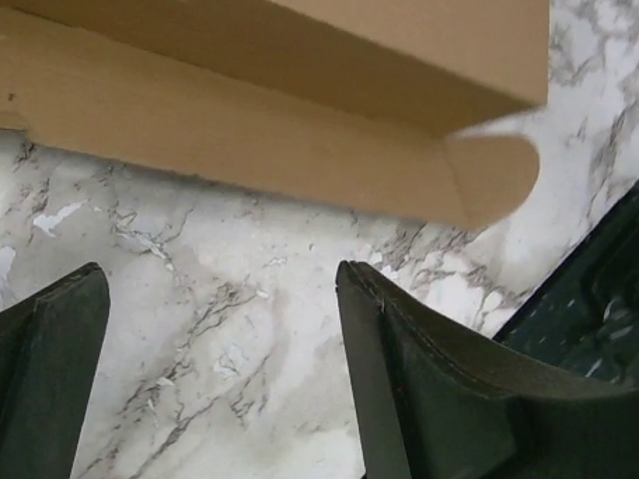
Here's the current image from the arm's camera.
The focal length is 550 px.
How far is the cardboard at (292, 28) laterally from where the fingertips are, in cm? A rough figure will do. 2 cm to the right.
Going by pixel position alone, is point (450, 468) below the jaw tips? Yes.
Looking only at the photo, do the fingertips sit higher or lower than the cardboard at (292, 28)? Lower.
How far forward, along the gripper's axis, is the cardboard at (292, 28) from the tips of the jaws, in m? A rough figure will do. About 0.09 m.
